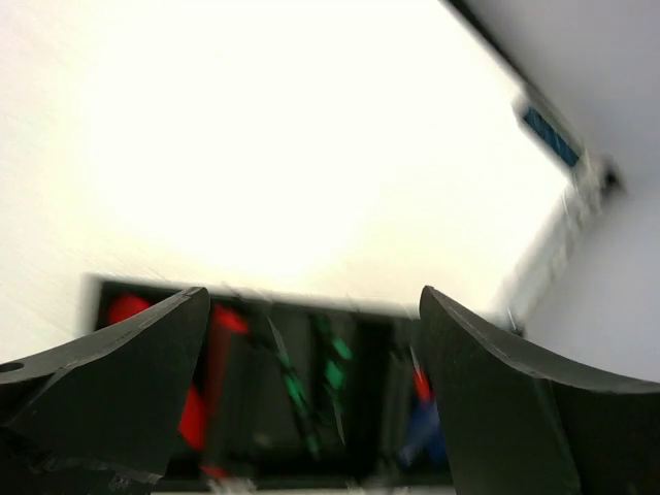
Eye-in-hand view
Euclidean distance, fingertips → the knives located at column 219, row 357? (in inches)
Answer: About 6.5in.
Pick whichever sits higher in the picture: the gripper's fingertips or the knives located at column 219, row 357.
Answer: The gripper's fingertips.
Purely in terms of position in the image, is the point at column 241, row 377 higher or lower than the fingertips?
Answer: Lower.
